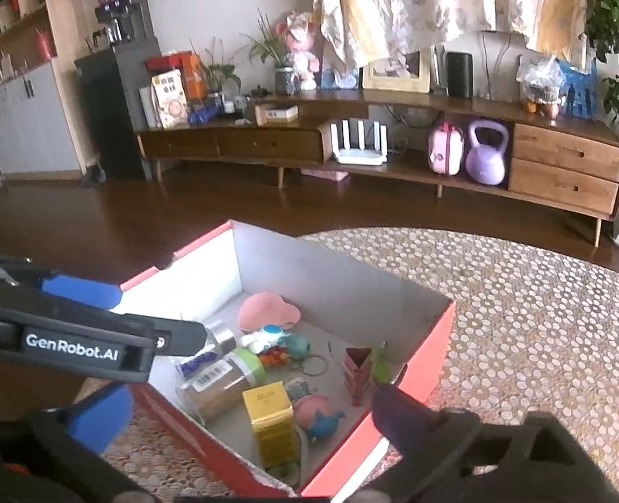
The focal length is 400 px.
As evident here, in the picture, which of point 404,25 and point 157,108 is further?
point 157,108

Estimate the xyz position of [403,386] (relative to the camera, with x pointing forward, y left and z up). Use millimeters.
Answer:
(279, -72, -97)

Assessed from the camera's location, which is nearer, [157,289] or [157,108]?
[157,289]

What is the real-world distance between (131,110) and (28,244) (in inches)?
40.02

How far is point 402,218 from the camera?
1746 millimetres

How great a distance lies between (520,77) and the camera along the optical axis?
1.40 metres

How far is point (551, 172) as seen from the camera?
1.41 metres

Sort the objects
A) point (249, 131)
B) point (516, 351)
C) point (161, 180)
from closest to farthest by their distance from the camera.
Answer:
1. point (516, 351)
2. point (249, 131)
3. point (161, 180)

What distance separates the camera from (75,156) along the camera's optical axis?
2609 mm

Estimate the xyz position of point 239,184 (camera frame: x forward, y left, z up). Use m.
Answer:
(2.201, 0.385, 0.378)

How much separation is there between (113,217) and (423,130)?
1721 mm

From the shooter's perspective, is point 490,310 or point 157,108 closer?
point 490,310

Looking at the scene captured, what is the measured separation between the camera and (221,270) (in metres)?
0.49

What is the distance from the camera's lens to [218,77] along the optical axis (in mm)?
2178

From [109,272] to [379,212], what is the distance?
1.24 metres

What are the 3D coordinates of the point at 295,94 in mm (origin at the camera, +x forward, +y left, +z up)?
(1870, 52, 773)

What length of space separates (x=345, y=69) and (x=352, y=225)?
784mm

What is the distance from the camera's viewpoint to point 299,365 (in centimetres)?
41.5

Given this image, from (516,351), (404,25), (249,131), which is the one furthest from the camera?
(249,131)

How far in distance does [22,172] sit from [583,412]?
4.20 m

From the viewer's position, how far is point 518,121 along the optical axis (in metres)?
1.40

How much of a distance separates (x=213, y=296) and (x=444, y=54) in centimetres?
168.8

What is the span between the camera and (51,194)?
2585 mm
